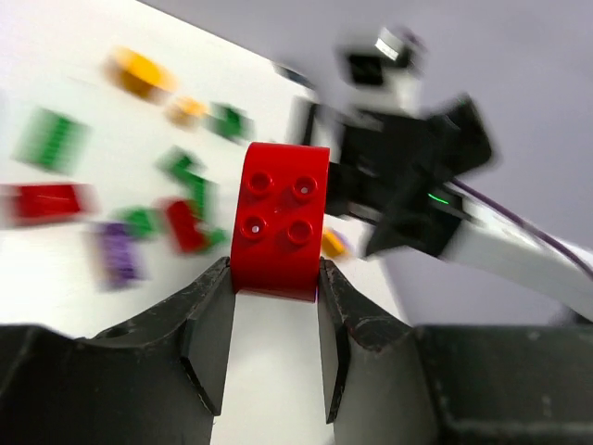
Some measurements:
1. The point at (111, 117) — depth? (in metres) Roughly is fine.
I'd say 0.43 metres.
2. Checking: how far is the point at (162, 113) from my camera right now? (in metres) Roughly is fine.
0.49 metres, roughly.
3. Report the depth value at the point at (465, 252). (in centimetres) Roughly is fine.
Its depth is about 39 centimetres.
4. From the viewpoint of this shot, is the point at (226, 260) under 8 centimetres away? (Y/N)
N
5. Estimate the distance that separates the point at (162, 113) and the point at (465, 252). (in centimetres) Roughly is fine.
42 centimetres or so.
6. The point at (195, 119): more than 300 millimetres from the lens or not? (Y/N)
Y
